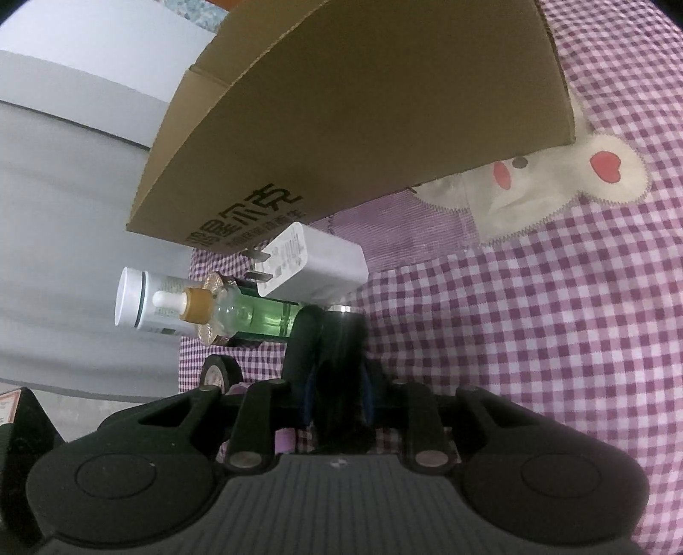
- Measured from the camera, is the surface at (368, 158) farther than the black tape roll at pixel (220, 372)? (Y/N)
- N.
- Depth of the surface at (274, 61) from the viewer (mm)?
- The camera sees the surface at (274, 61) at a depth of 82 millimetres.
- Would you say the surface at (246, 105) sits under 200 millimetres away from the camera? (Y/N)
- Y.
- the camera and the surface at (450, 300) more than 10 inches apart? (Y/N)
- N.
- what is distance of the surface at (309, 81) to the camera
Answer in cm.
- The depth of the surface at (309, 81) is 9.3 centimetres.
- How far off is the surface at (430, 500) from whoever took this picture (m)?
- From where the picture was taken, the surface at (430, 500) is about 0.045 metres away.
